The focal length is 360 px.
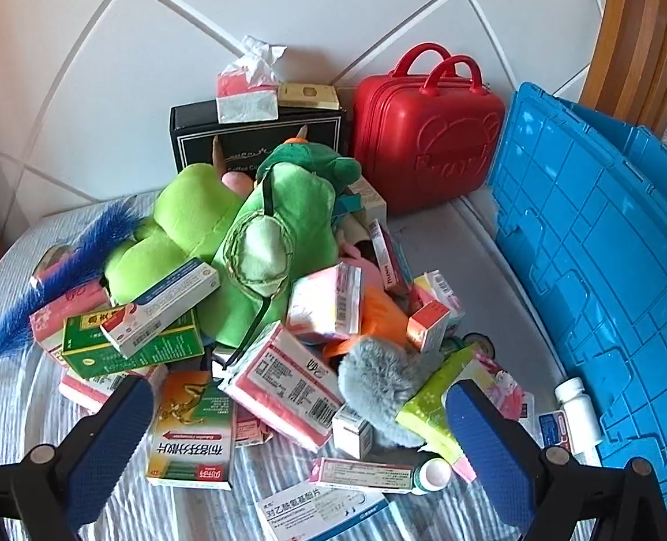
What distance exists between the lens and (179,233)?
1.208 feet

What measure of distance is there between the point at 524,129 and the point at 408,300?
0.305 metres

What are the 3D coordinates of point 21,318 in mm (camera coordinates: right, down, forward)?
(-413, 63, 332)

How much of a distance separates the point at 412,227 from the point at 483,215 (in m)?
0.174

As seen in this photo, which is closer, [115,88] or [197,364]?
[197,364]

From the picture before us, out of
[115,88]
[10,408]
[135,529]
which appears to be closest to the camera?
[135,529]

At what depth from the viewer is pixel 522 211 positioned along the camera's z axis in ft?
1.556

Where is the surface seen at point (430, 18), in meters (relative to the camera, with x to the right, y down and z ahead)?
(0.204, -0.491, 0.546)

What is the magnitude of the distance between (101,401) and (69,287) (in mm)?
156

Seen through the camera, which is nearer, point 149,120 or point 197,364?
point 197,364

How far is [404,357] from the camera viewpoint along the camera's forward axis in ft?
1.074

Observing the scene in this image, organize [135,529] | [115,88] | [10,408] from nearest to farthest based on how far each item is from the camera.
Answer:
[135,529] → [10,408] → [115,88]

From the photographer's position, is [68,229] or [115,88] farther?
[68,229]

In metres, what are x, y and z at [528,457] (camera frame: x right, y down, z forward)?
(0.050, 0.045, 0.069)

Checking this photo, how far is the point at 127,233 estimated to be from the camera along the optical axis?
38.4cm

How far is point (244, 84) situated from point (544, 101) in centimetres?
42.5

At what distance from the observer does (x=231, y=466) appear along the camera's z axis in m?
0.293

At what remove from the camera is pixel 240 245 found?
1.234ft

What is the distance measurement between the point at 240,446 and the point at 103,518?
194mm

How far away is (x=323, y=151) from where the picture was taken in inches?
17.90

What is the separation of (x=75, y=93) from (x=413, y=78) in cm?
59.1

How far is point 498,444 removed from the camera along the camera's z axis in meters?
0.077

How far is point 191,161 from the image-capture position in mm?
503
